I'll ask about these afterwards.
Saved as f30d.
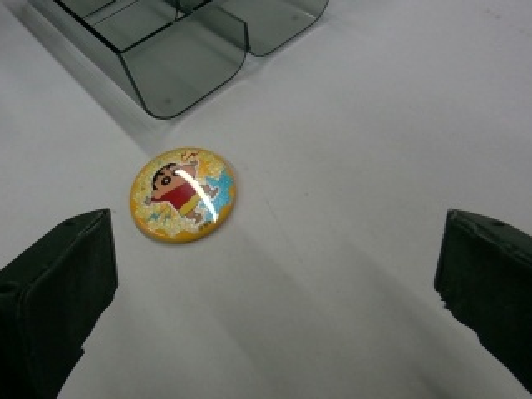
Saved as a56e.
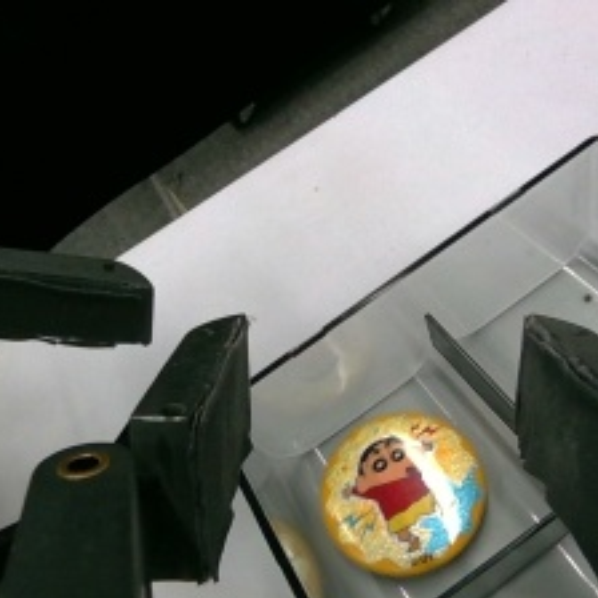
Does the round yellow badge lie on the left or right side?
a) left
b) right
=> b
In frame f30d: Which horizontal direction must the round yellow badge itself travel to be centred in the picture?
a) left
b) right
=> b
